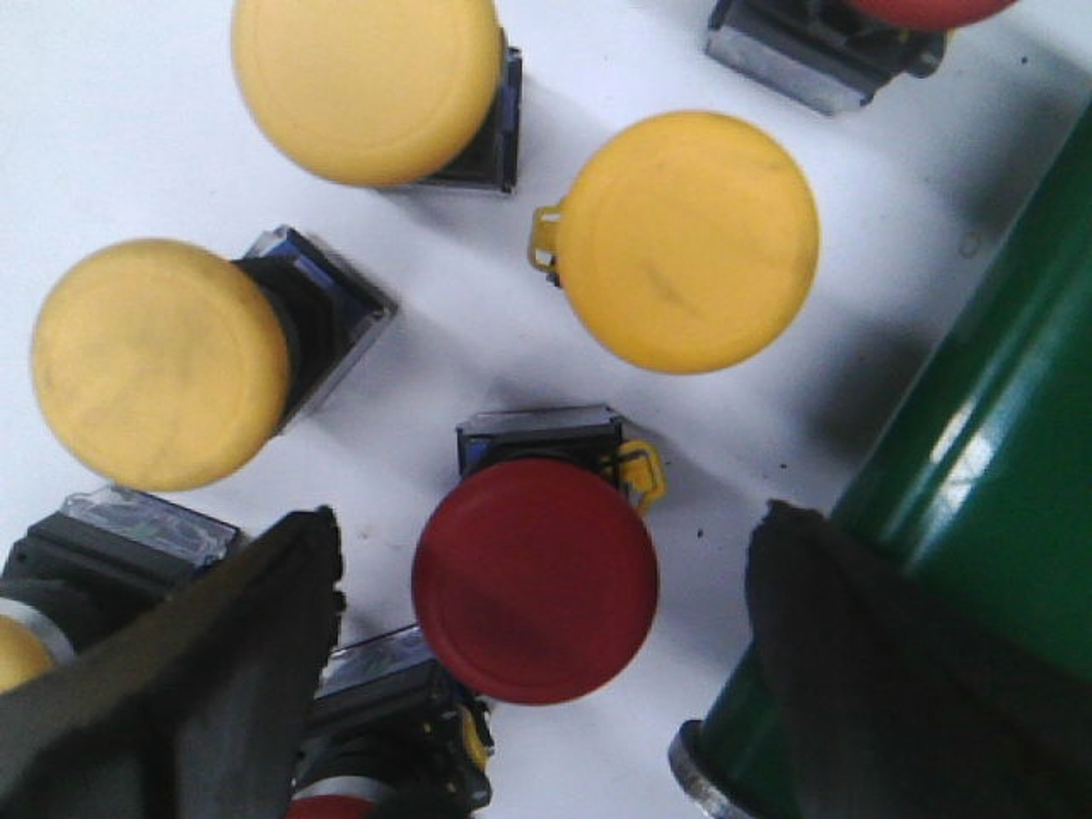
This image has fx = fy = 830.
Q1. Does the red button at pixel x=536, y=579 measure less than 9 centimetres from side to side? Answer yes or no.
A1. yes

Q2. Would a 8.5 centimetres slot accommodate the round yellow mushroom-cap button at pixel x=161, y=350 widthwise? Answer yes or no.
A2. yes

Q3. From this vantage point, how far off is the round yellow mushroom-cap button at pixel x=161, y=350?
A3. About 12 centimetres.

